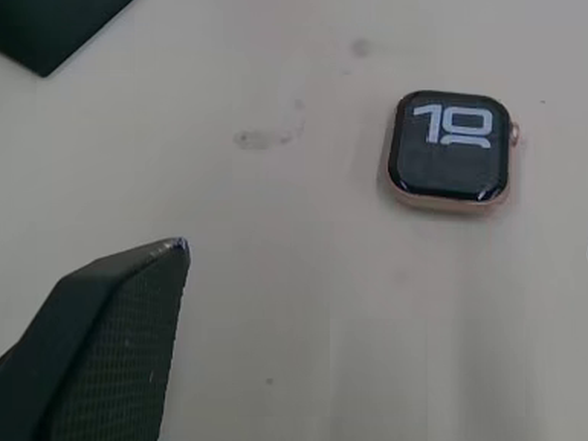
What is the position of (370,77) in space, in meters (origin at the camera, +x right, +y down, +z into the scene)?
(0.025, -0.046, 0.190)

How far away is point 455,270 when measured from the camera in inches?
6.06

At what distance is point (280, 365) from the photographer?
0.475ft

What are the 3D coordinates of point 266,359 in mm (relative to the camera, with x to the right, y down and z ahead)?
(-6, 33, 146)

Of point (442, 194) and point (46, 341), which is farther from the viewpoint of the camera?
point (442, 194)

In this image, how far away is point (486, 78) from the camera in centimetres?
18.5

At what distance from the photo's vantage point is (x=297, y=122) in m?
0.184

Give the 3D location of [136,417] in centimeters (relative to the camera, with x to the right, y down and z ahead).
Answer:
(-2.0, 2.5, 7.9)

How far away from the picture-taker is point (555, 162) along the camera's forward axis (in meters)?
0.167

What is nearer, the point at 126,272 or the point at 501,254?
the point at 126,272

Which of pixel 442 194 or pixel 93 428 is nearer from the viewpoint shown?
pixel 93 428

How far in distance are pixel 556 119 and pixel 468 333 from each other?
0.241 ft

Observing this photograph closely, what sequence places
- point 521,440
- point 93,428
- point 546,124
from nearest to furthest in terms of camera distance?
point 93,428
point 521,440
point 546,124

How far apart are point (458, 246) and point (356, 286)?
1.15 inches

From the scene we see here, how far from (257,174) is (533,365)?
0.089 m

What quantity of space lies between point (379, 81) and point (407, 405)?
10.0 centimetres

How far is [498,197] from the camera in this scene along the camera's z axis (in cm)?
15.8

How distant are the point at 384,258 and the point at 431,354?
2.8 cm

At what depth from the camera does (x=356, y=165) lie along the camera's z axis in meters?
0.173

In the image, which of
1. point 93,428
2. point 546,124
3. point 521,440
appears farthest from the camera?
point 546,124

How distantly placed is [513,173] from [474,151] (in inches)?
0.56

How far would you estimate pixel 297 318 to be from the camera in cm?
15.1

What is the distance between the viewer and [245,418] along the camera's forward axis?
13.8 centimetres
